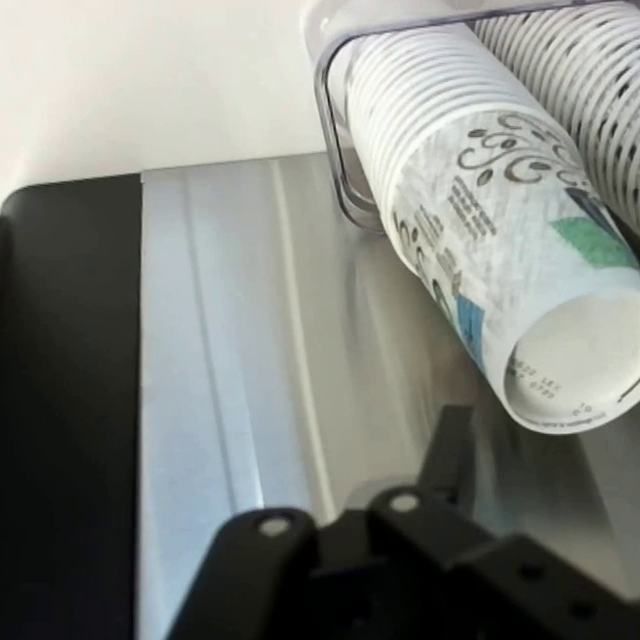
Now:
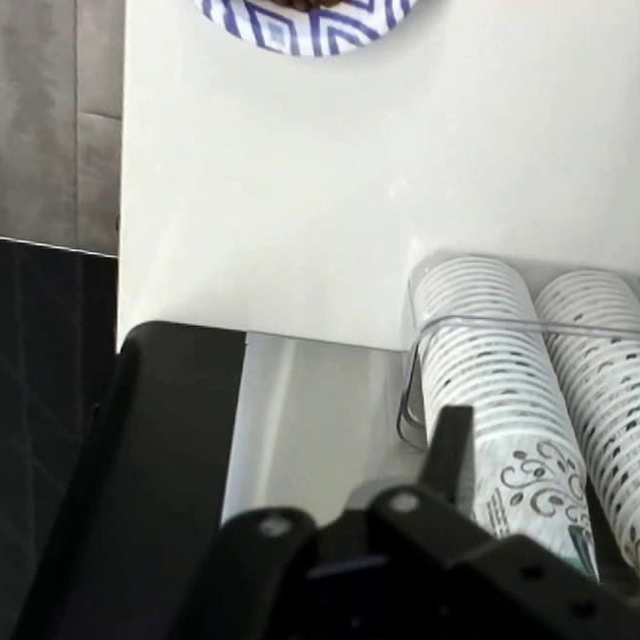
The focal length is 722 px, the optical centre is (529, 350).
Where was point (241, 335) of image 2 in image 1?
[135, 177]
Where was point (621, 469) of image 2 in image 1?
[626, 145]
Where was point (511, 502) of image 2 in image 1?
[479, 183]
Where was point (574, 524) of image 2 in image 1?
[573, 187]
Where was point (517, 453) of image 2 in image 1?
[473, 133]
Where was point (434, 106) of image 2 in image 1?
out of view
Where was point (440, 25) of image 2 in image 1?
out of view
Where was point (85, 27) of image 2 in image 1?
out of view
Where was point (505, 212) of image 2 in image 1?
out of view
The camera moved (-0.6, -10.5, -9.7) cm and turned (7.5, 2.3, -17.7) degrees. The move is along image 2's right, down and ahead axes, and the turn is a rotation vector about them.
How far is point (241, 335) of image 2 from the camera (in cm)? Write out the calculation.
Same point in image 1: (135, 177)
Lens distortion: small
With the camera's turn undone = (135, 177) rotated by (-7.5, -2.3, 17.7) degrees = (168, 157)
Disparity in y = 157 − 335 = -178 px
Pixels from centre = 157 − 350 = -193 px
Depth = (focal length × move down − pixels from centre × move ahead) / disparity = (722 × (-10.5) − (-193) × (-9.7)) / (-178) = (-7581 − 1872.1) / (-178) = -9453.1 / (-178) = 53.1 cm
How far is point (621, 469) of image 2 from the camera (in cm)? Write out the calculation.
Same point in image 1: (626, 145)
Lens distortion: small
With the camera's turn undone = (626, 145) rotated by (-7.5, -2.3, 17.7) degrees = (637, 277)
Disparity in y = 277 − 469 = -192 px
Pixels from centre = 277 − 350 = -73 px
Depth = (focal length × move down − pixels from centre × move ahead) / disparity = (722 × (-10.5) − (-73) × (-9.7)) / (-192) = (-7581 − 708.1) / (-192) = -8289.1 / (-192) = 43.2 cm
